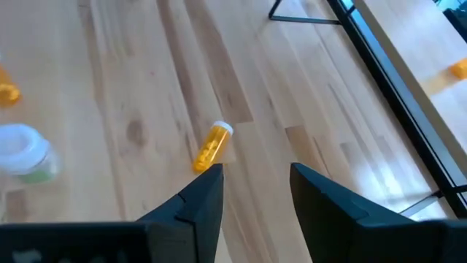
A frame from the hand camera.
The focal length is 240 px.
Should you shift left or right to be lined up with the white cap at (x=25, y=147)?
1: left
2: right
1: left

Is the orange bottle at (x=221, y=132) right of the gripper or left of it?
1: right
2: left
2: left

How much approach distance remains between the fingertips and the white cap at (x=25, y=147)?
1: 22 millimeters
2: 58 millimeters
3: 36 millimeters
2: 58 millimeters

Is the gripper going to be short of the orange bottle at (x=221, y=132) even after moving 300 millimeters in the direction it points?
1: Yes
2: No
2: No

